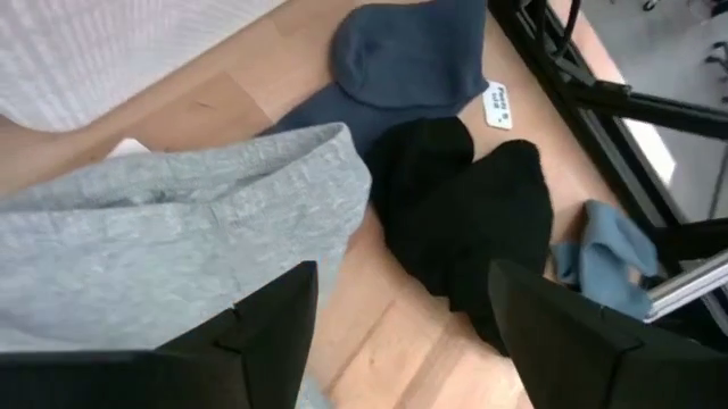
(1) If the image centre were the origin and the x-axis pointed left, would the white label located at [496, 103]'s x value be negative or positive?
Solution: Negative
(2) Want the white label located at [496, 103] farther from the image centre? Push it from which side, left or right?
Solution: Left
